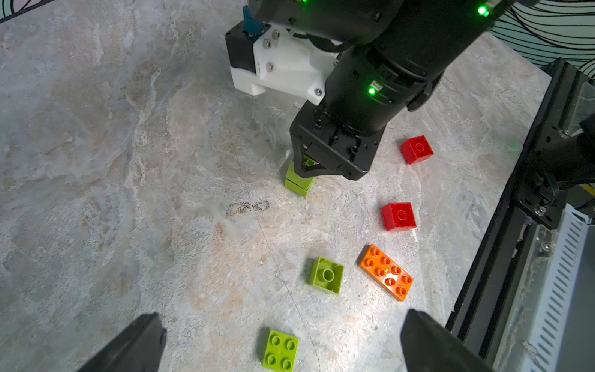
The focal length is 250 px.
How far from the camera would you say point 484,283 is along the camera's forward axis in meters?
0.359

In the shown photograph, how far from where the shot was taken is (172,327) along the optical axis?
0.854 ft

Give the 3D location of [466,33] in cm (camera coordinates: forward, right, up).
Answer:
(13.4, 8.6, 7.3)

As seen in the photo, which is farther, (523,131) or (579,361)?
(523,131)

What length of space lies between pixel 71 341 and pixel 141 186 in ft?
0.522

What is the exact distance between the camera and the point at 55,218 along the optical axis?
10.50 inches

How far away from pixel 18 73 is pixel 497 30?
2.923ft

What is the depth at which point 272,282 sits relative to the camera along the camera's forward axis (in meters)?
0.298

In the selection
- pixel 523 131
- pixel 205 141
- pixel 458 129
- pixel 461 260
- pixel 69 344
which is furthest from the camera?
pixel 523 131

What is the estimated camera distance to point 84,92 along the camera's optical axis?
323 mm

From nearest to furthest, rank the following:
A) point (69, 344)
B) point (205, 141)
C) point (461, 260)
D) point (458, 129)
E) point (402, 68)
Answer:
point (402, 68) < point (69, 344) < point (205, 141) < point (461, 260) < point (458, 129)

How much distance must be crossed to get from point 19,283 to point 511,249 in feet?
2.003

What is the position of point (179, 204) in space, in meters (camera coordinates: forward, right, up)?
(0.302, -0.146, -0.022)

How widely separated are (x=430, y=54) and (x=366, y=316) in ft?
0.887

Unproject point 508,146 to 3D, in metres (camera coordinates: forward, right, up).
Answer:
(0.460, 0.362, 0.065)

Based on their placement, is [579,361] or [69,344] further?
[579,361]

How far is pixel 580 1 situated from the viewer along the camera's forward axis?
0.514m

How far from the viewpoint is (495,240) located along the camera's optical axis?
392 millimetres

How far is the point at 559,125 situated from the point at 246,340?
64.1 centimetres

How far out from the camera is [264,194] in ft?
1.085

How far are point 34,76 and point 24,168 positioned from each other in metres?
0.129

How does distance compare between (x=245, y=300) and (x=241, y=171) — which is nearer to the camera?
(x=245, y=300)

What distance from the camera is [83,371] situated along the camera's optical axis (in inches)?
2.53
